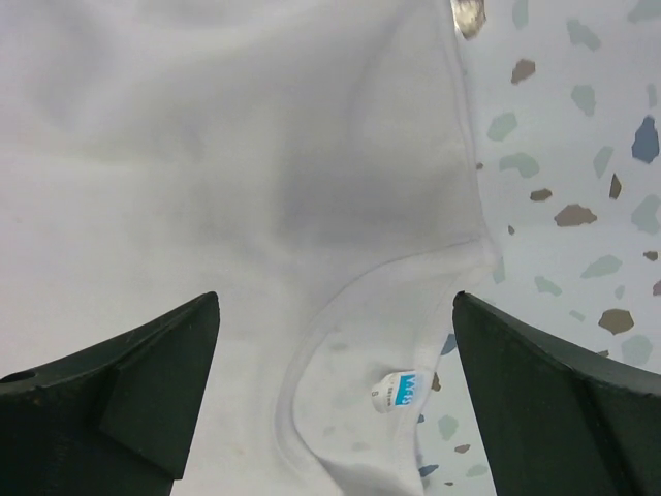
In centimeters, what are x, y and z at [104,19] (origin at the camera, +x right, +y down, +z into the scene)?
(-9.3, -9.4, 16.0)

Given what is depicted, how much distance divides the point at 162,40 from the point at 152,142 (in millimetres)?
42

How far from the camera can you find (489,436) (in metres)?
0.115

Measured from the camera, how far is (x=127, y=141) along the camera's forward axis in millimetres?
180

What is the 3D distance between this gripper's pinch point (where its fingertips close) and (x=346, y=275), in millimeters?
61

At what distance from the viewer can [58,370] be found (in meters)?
0.079

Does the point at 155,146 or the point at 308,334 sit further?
the point at 308,334

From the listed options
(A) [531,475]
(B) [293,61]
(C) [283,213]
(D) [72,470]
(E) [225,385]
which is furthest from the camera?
(E) [225,385]

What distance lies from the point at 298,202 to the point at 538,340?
4.96 inches

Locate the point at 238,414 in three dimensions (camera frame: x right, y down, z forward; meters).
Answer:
(-0.062, 0.098, 0.247)

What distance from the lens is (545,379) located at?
0.083 metres

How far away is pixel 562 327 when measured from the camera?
0.744 feet

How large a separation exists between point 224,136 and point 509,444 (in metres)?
0.158

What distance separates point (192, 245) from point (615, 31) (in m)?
0.209

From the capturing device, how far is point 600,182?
0.193 metres

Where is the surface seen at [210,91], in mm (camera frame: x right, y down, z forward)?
(-55, -69, 172)

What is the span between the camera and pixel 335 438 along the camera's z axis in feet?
0.846

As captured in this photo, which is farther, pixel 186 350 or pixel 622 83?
pixel 622 83

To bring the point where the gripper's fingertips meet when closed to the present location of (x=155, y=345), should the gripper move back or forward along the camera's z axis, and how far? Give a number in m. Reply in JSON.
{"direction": "back", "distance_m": 0.052}

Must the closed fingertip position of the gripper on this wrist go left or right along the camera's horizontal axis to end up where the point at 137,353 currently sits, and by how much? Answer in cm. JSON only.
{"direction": "left", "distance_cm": 4.3}

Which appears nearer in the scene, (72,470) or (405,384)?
(72,470)

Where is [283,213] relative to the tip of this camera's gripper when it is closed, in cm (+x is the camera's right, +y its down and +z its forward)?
(-2.5, -3.8, 4.6)

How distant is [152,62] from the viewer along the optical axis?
0.167 meters

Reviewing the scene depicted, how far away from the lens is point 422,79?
0.566 feet

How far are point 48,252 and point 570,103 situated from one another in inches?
10.13

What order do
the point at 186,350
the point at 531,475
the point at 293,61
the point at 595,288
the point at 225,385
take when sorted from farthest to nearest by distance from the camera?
the point at 225,385, the point at 595,288, the point at 293,61, the point at 186,350, the point at 531,475

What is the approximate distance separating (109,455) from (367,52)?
0.532ft
